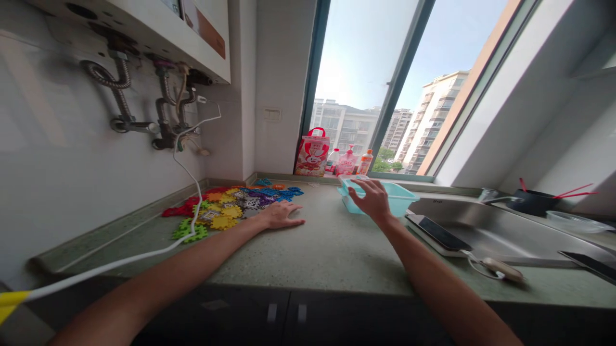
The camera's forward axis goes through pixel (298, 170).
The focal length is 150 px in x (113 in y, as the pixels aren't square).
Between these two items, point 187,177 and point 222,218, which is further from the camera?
point 187,177

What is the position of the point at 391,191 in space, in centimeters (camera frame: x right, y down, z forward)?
(39.1, 11.6, 62.3)

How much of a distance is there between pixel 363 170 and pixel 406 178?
427 millimetres

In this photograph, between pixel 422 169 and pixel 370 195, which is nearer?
pixel 370 195

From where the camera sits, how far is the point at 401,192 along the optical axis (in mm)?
576

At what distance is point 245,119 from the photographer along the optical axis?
597 mm

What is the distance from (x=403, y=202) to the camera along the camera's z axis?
0.552 metres

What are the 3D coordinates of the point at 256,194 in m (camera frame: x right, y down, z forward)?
(-0.168, 0.123, 0.597)

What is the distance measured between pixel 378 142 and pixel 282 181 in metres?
0.630

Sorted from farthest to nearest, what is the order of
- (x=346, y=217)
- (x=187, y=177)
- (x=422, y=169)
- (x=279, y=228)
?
1. (x=422, y=169)
2. (x=187, y=177)
3. (x=346, y=217)
4. (x=279, y=228)

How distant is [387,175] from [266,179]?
2.781 ft

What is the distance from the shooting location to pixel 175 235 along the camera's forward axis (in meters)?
0.375

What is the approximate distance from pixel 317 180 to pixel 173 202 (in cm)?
63.2

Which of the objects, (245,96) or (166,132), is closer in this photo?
(166,132)

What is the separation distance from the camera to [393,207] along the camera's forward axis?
587 millimetres

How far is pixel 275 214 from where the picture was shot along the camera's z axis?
0.432 metres

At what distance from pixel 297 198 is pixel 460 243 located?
0.500 metres

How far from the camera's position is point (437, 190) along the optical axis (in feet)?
3.042

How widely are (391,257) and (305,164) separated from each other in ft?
1.903

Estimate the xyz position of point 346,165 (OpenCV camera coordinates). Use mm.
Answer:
(276, -44, 847)

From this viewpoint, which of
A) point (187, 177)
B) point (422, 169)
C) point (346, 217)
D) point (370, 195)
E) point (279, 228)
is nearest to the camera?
point (370, 195)

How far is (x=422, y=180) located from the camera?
3.357 ft

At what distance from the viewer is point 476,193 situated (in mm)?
878
